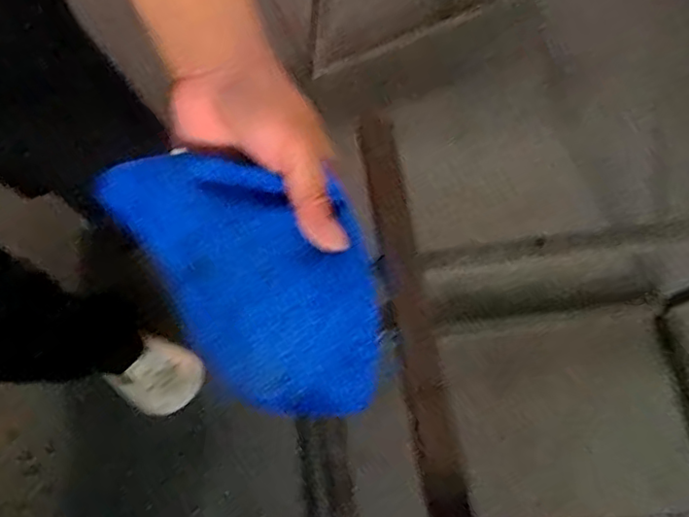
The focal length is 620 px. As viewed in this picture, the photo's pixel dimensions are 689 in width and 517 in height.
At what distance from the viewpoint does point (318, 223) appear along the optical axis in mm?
315

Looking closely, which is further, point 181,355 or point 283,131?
point 181,355

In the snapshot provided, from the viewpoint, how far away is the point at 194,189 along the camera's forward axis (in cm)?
32.9

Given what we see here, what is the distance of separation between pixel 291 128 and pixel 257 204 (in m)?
0.043

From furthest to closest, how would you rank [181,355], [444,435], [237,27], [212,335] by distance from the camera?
1. [181,355]
2. [444,435]
3. [212,335]
4. [237,27]

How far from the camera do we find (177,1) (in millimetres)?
304

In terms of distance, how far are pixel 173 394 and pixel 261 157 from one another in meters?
0.766

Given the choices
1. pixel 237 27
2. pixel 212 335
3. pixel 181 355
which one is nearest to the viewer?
pixel 237 27

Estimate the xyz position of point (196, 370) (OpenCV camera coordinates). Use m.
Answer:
(-0.251, 0.190, 1.039)

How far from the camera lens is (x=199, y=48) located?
1.015 ft

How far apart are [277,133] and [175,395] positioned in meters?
0.781

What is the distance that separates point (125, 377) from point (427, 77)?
35.67 inches

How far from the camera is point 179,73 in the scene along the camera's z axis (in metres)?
0.318

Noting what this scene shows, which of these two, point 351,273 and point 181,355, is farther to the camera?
point 181,355

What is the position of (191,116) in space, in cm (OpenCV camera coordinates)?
(-8.1, -7.5, 32.3)

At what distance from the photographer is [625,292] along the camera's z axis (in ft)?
3.925

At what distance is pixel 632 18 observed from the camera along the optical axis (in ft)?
3.922

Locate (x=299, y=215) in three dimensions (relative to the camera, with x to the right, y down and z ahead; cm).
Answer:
(-2.3, -2.2, 31.5)

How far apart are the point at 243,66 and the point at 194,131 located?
44mm

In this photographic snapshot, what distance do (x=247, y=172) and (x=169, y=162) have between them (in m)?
0.045

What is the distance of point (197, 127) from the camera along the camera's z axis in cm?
32.3

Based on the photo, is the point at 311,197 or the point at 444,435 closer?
the point at 311,197

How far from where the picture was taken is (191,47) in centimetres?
31.1
